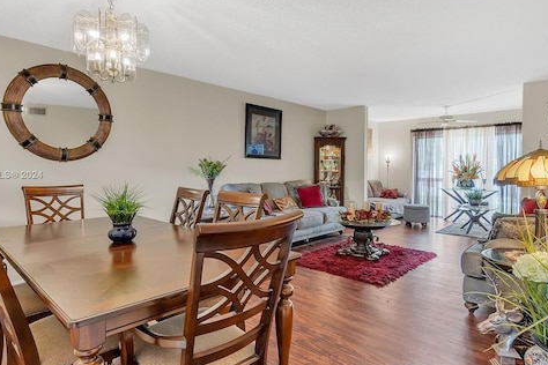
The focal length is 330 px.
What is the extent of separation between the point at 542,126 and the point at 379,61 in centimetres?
272

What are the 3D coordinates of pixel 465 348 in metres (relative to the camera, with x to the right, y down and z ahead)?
(1.27, 1.10, 2.24)

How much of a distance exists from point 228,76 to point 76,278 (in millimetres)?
3689

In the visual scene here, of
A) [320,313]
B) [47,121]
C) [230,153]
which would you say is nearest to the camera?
[320,313]

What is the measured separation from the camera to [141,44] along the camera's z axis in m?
2.33

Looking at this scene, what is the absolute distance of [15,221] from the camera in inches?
125

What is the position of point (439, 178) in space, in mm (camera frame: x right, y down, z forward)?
(3908, -104, 7817)

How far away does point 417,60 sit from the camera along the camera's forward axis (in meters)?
3.72

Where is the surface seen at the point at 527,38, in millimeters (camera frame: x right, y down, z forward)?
(2401, -1369, 3130)

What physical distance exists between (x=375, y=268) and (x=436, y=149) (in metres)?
5.17

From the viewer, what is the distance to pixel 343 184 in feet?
22.2

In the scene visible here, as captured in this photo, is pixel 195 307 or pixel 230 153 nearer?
pixel 195 307

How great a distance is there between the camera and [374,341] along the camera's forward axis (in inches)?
90.9

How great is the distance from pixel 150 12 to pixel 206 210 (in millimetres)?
2592

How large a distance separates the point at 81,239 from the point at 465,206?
649 centimetres

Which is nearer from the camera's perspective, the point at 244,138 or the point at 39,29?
the point at 39,29

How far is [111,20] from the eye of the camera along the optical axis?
2.12 m

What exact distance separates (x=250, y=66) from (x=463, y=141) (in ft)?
19.0

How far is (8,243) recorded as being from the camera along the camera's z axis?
1759 mm

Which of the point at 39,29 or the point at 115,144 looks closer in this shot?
the point at 39,29

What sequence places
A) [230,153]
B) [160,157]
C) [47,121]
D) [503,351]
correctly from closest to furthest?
1. [503,351]
2. [47,121]
3. [160,157]
4. [230,153]

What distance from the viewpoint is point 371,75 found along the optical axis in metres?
4.35

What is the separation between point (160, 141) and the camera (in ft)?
13.9
